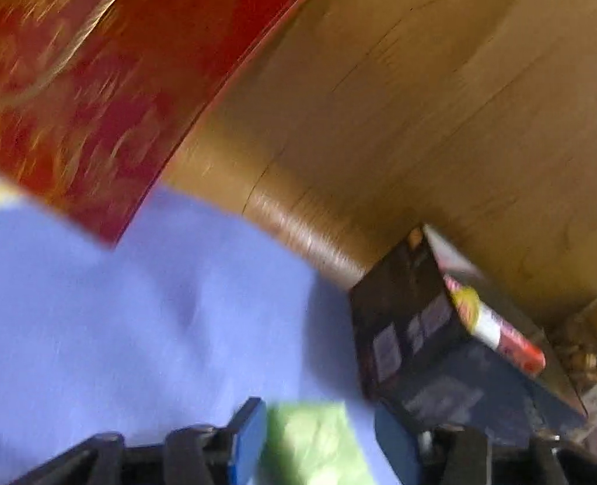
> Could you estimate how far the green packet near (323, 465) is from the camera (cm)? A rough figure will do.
Around 17 cm.
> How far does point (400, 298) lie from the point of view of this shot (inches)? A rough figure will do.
The depth is 11 in.
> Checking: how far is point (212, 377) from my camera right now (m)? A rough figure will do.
Somewhere near 0.19 m.
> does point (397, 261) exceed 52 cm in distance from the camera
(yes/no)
No
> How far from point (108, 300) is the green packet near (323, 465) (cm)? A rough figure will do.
About 12 cm, straight-line.
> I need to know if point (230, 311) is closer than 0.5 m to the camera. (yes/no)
Yes
